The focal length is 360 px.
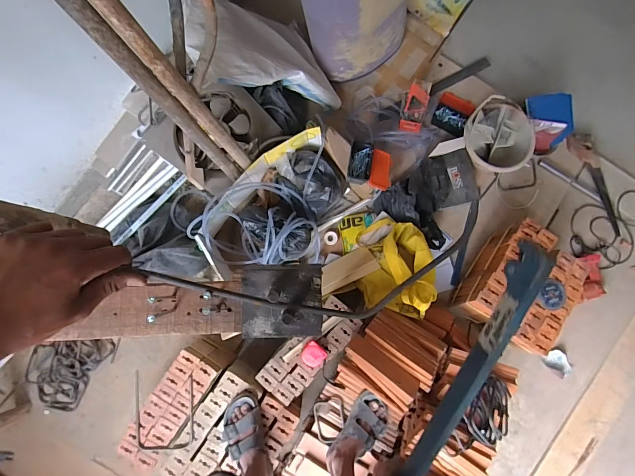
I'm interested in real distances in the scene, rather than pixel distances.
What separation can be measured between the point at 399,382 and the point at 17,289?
0.943 metres

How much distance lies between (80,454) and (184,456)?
0.510 metres

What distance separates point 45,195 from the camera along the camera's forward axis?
3.978ft

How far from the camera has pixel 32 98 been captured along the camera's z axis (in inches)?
39.12

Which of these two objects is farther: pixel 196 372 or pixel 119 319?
pixel 196 372

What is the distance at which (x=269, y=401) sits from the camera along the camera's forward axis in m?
1.093

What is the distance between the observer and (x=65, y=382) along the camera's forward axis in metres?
1.289

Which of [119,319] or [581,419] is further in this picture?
[581,419]

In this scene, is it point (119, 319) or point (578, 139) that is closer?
point (119, 319)

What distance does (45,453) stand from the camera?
128.1 cm

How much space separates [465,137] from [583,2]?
3.353ft

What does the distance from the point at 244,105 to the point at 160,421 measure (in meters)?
1.061

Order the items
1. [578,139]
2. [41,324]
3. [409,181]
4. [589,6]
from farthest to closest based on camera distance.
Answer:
[589,6] → [578,139] → [409,181] → [41,324]

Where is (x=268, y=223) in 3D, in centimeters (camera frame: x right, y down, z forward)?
(-15.6, -4.6, 115.2)

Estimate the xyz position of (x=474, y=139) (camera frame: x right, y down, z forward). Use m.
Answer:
(0.590, -0.369, 1.311)

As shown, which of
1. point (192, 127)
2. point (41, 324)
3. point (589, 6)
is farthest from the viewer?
point (589, 6)

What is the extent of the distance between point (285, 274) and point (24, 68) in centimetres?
99.0

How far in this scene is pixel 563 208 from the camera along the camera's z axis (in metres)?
1.398

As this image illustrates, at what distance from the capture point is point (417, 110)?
4.272 ft

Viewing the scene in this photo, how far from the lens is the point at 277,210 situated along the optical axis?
4.006ft

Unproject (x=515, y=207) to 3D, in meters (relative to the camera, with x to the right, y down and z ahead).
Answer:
(0.797, -0.122, 1.401)

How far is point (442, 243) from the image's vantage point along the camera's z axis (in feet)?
4.239

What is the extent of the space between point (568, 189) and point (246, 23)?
137.0cm
